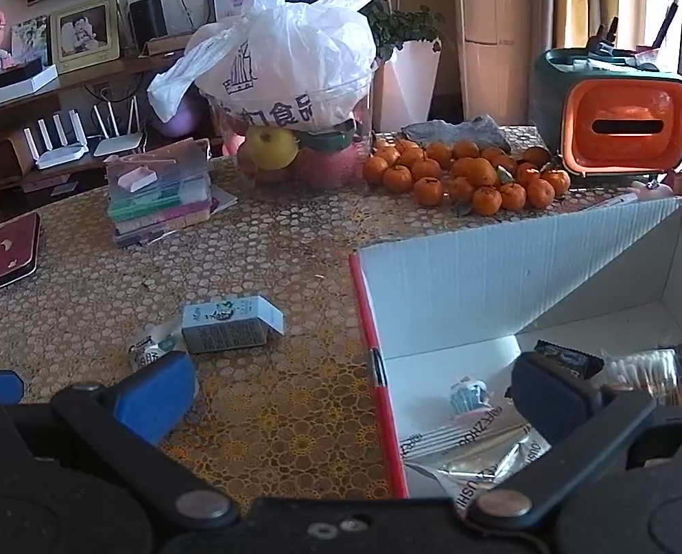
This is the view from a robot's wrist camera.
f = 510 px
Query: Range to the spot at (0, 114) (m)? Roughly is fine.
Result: 1.68 m
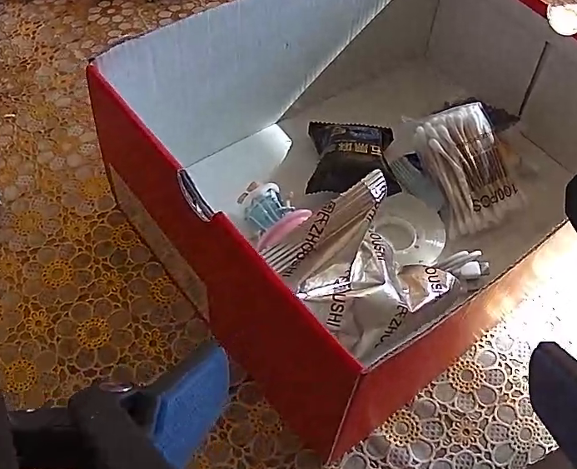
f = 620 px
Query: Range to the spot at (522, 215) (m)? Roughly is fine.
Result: 0.39 m
